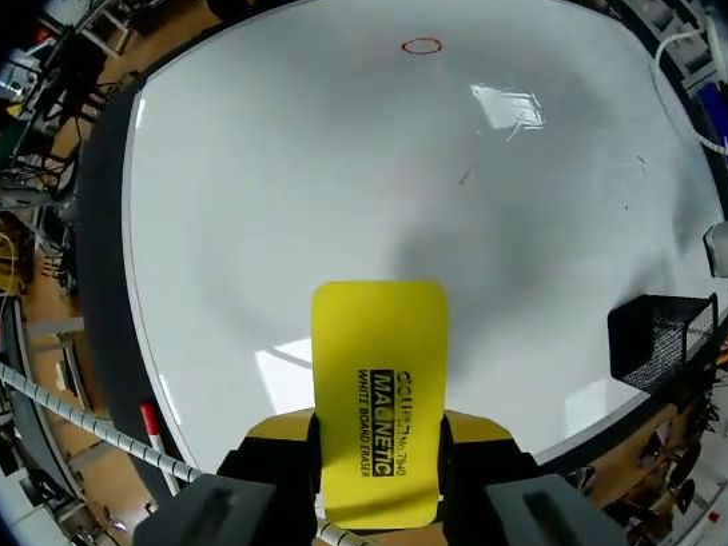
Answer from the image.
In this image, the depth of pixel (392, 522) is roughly 77 mm.
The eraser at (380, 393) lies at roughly 87 mm from the camera.
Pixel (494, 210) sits 198 mm from the camera.
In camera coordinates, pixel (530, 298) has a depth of 193 mm.
